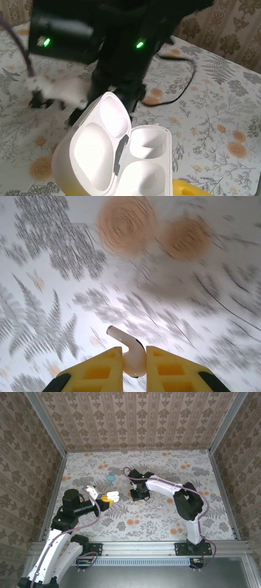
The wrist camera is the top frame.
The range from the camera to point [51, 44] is 211 millimeters.
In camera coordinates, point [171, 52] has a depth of 706 millimeters.
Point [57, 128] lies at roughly 426 millimeters from the camera.
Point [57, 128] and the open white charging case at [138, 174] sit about 368 millimeters from each other.
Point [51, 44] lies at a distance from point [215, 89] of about 487 millimeters.
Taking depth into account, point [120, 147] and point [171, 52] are 644 millimeters apart.
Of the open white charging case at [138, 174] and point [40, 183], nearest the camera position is the open white charging case at [138, 174].
